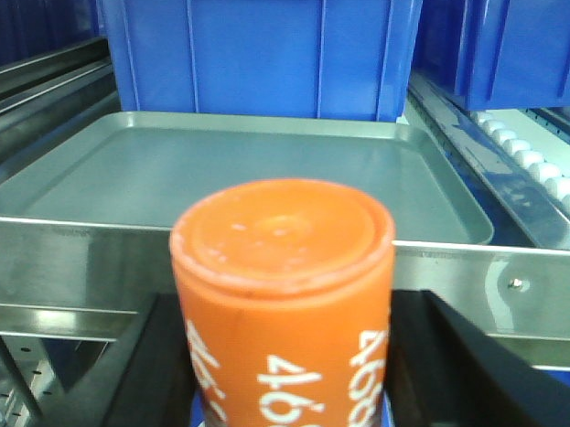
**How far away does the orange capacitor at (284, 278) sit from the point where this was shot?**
7.5 centimetres

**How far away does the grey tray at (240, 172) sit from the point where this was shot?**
41.5 centimetres

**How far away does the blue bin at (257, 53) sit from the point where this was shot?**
48.3 centimetres

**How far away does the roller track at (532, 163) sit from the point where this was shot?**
47.8 centimetres

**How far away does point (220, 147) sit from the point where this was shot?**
46.5 centimetres

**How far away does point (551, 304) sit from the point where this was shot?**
28.1 centimetres

